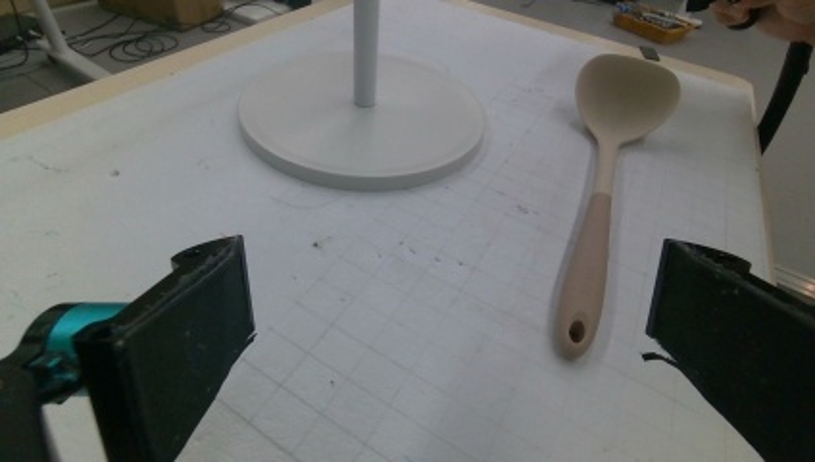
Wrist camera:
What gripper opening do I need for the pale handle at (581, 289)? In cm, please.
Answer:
2.1 cm
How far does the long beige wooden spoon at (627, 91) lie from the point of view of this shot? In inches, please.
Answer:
14.9 in
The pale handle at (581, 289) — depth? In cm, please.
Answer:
23.4 cm
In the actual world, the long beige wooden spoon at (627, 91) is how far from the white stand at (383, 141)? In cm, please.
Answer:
23.3 cm
